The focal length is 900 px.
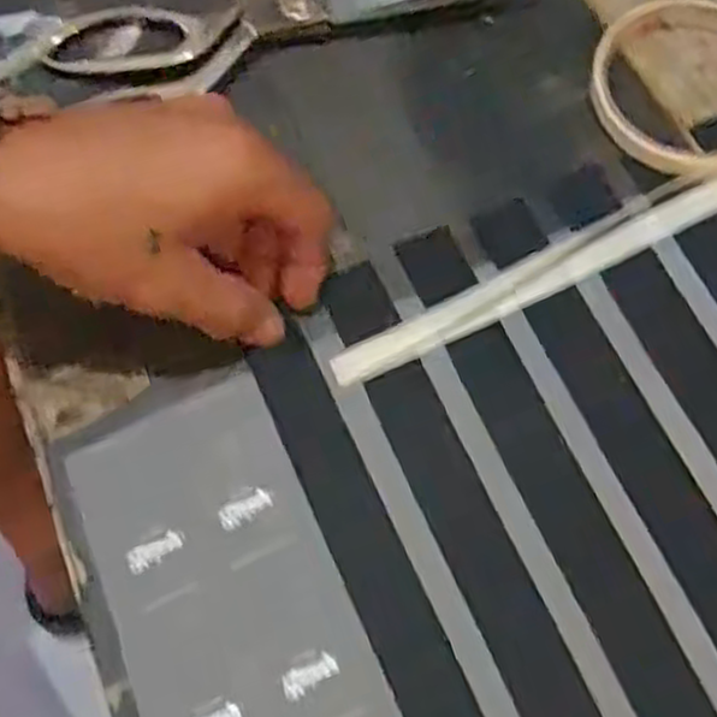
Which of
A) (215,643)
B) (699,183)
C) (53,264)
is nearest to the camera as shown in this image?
(53,264)

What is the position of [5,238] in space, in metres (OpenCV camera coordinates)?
(-0.113, -0.039, 0.283)

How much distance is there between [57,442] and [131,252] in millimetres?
103

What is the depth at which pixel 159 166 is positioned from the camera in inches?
11.63

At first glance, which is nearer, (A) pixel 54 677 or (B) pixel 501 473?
(B) pixel 501 473

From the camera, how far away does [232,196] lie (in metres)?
0.303

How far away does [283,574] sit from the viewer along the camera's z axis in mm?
345

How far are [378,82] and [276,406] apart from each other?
0.157 meters

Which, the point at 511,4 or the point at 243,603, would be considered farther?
the point at 511,4

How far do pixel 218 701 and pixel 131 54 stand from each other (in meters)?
0.278

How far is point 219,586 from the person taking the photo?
34.4 cm

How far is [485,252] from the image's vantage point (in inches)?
14.85

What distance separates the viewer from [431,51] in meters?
0.402

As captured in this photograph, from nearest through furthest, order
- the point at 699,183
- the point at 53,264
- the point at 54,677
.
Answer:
1. the point at 53,264
2. the point at 699,183
3. the point at 54,677

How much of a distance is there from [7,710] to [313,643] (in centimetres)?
44.9

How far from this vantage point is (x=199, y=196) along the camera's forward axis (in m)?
0.299

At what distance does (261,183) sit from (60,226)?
6.8 cm

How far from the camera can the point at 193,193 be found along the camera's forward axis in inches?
11.76

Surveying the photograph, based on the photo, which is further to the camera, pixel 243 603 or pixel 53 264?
pixel 243 603

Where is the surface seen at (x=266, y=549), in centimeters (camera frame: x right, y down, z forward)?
(-3.4, 6.9, 34.8)

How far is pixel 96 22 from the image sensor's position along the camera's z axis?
0.415m

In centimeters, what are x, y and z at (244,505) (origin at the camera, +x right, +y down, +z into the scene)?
(-4.3, 5.4, 35.2)

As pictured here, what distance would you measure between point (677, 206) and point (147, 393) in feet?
0.769
